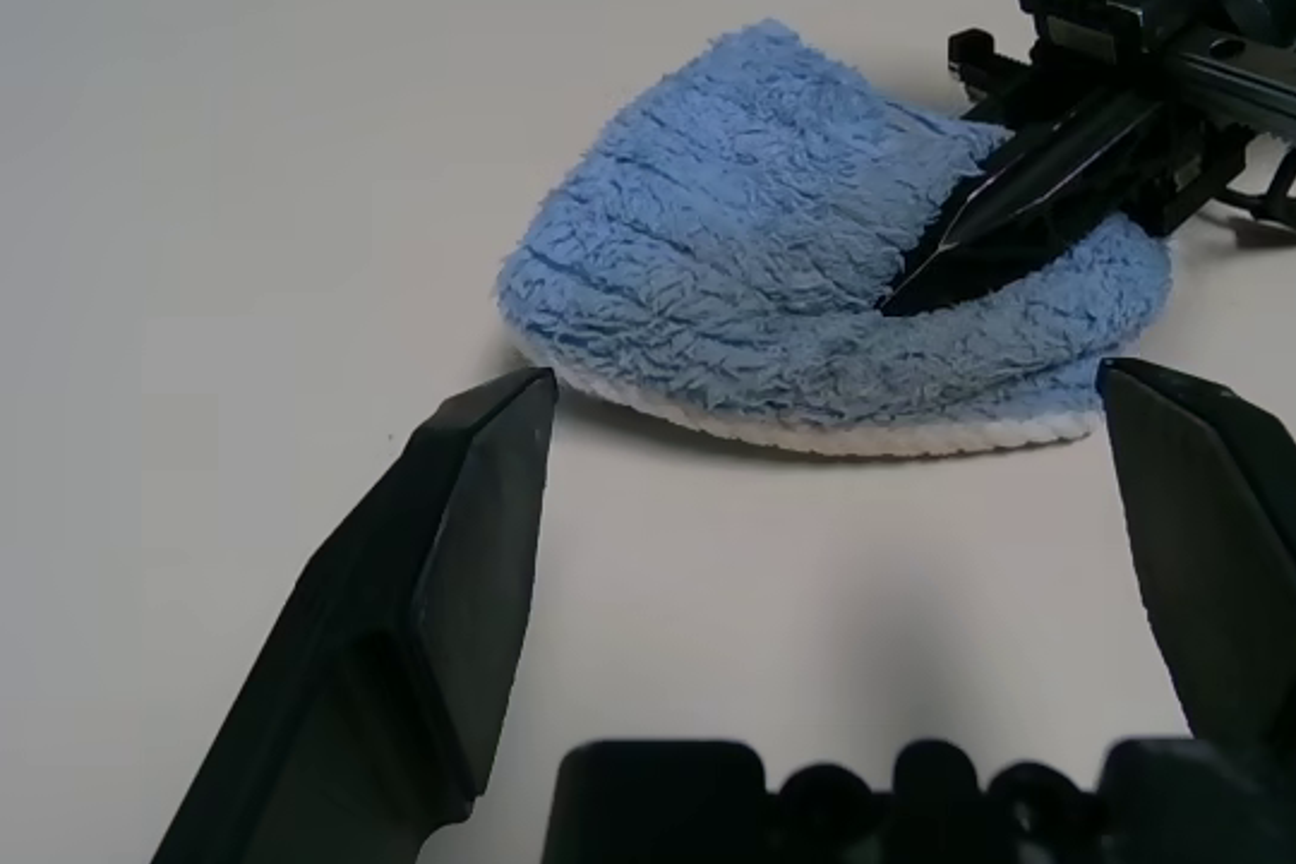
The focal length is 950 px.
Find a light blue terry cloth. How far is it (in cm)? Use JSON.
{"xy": [704, 270], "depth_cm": 20.3}
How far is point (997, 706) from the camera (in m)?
0.174
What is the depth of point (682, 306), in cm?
20.1
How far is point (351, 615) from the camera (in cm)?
7.9
